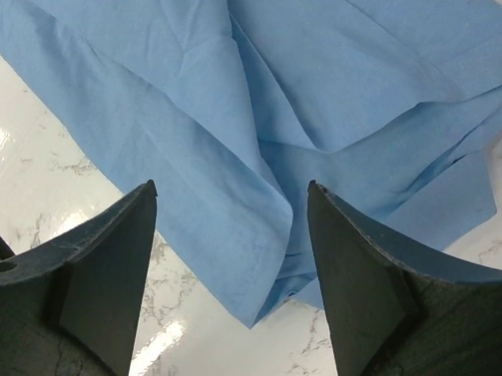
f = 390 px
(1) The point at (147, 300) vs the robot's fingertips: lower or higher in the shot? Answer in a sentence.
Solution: The point at (147, 300) is lower in the shot.
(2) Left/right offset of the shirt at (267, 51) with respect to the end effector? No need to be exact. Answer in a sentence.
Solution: My estimate is 26 mm to the right.
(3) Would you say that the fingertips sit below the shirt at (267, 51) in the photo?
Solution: Yes.
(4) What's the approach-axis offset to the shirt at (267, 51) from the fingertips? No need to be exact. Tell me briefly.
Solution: Approximately 147 mm.
